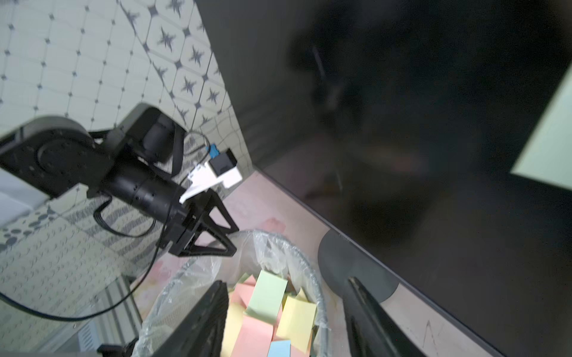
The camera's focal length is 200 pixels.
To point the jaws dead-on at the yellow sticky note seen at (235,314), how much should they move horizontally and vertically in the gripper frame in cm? left by 7.8 and down by 24.3
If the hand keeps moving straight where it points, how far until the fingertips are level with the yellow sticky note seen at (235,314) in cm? 13.1
